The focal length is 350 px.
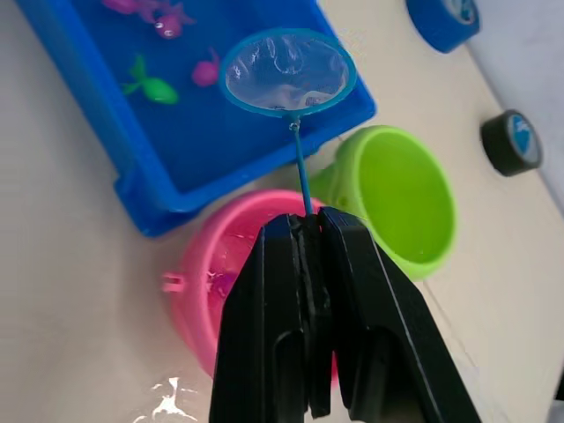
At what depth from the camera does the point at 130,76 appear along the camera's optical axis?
9.56 inches

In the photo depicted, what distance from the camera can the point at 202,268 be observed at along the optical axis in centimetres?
17.7

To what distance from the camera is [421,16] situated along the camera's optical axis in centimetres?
54.8

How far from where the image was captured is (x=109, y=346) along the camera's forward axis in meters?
0.205

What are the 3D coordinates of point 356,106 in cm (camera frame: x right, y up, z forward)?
(6.0, 8.4, 28.7)

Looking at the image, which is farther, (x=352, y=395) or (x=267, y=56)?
(x=267, y=56)

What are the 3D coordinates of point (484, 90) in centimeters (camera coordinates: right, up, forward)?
(35.5, 20.9, 61.3)

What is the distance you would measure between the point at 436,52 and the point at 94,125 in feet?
1.748

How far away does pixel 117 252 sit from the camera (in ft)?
0.723

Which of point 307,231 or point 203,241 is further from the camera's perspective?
point 203,241

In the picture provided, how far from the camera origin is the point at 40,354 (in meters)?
0.188

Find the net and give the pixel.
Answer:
[289, 73]

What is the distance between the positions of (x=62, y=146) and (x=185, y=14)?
0.145 metres

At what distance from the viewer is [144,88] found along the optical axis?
24.3 cm

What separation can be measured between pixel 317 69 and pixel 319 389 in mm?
174

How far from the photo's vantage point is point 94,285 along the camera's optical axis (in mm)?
209

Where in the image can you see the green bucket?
[396, 196]

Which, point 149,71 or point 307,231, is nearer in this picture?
point 307,231

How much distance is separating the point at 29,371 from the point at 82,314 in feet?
0.117
